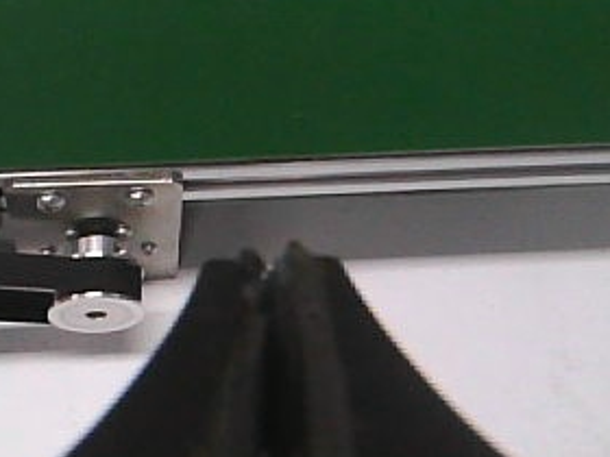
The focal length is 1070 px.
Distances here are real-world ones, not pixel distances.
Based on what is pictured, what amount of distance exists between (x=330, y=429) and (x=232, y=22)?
0.832ft

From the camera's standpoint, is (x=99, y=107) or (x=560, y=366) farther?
(x=560, y=366)

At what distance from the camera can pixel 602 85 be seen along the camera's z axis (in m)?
0.320

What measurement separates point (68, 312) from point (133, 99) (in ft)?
0.210

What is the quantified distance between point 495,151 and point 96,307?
0.123m

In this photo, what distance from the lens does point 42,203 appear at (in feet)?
0.977

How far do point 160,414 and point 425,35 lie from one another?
25.8 cm

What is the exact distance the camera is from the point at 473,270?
0.370 metres

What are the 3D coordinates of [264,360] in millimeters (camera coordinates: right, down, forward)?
(-4, 12, 98)

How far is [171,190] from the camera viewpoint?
0.985 ft

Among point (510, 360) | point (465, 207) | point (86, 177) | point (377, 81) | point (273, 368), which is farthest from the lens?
point (465, 207)

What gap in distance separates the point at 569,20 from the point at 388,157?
7.7cm

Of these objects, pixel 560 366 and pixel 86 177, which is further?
pixel 560 366

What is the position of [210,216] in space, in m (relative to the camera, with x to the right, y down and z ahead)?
(-0.033, -0.004, 0.369)

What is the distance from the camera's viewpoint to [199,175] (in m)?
0.299

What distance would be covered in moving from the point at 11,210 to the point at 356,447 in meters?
0.242

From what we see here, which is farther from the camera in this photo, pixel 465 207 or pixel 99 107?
pixel 465 207

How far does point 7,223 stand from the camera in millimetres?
305

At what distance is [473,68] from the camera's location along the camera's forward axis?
1.046 feet

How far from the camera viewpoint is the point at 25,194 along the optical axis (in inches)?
11.58

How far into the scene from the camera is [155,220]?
0.317 m

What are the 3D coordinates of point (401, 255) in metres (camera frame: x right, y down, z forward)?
(0.033, 0.009, 0.370)

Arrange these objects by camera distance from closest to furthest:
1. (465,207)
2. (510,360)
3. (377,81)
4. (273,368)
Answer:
(273,368)
(377,81)
(510,360)
(465,207)
